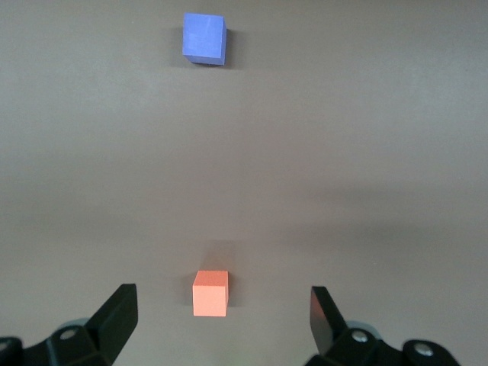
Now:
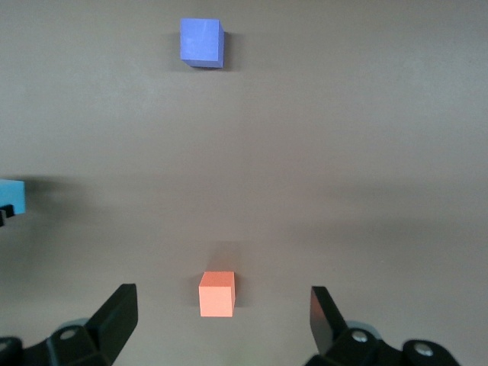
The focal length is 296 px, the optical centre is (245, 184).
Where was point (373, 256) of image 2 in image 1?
[366, 258]
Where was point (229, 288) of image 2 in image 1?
[223, 288]
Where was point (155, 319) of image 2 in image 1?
[146, 318]
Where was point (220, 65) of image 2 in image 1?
[222, 63]
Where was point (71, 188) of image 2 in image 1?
[63, 182]
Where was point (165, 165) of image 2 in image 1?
[161, 162]
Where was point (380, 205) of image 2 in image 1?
[375, 208]
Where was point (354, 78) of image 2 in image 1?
[355, 82]
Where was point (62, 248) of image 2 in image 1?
[51, 244]
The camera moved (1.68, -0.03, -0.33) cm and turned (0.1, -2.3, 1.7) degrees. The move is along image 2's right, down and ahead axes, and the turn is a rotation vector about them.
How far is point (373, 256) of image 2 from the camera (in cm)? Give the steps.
In image 1: (366, 258)
Lens distortion: small
With the camera's turn undone = (366, 258) rotated by (-0.1, 2.3, -1.7) degrees = (382, 256)
Disparity in x = 382 - 373 = 9 px, too small to triangulate
Estimated depth ≈ 57.6 cm
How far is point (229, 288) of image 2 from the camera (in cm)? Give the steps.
In image 1: (223, 288)
Lens distortion: small
With the camera's turn undone = (223, 288) rotated by (-0.1, 2.3, -1.7) degrees = (238, 289)
Disparity in x = 238 - 229 = 9 px, too small to triangulate
Estimated depth ≈ 54.5 cm
